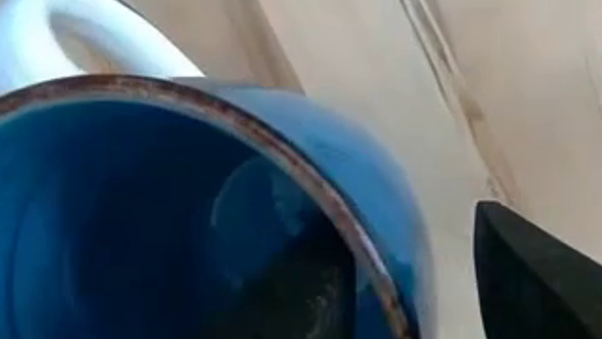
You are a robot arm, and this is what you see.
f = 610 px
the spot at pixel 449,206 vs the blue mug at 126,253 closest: the blue mug at 126,253
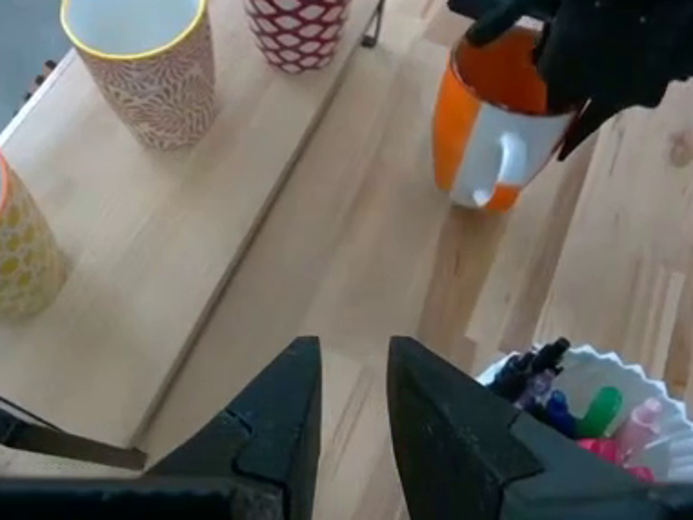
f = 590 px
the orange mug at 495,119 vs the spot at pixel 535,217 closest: the orange mug at 495,119
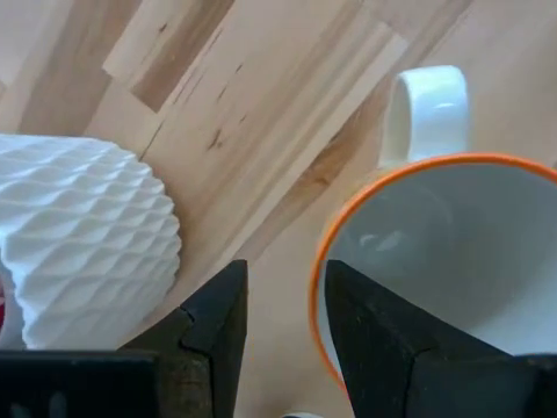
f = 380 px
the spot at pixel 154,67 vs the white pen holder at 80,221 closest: the white pen holder at 80,221
